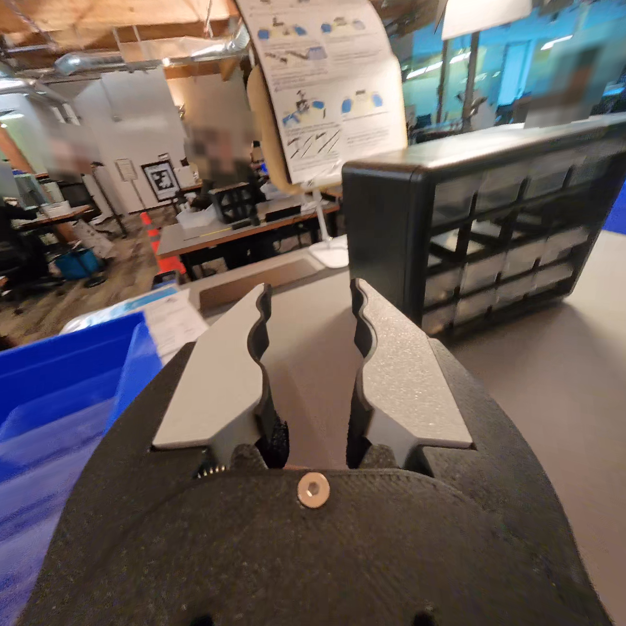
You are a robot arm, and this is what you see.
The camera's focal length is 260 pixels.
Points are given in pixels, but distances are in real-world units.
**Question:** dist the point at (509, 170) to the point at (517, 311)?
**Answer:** roughly 19 centimetres

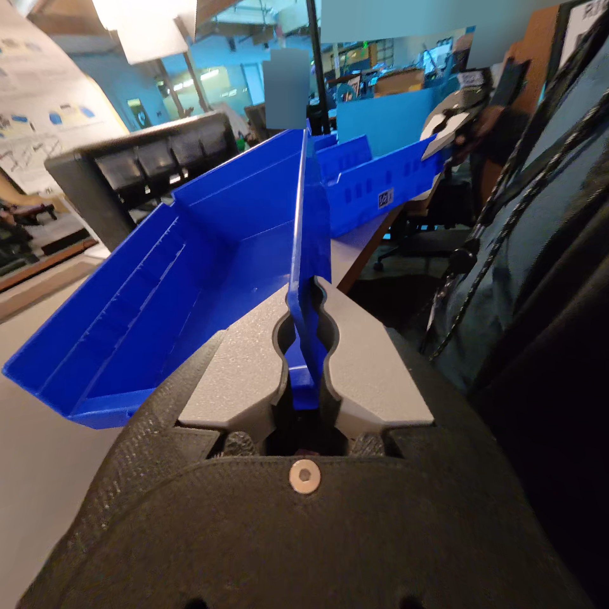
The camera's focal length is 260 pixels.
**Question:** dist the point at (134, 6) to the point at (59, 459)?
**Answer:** roughly 103 centimetres

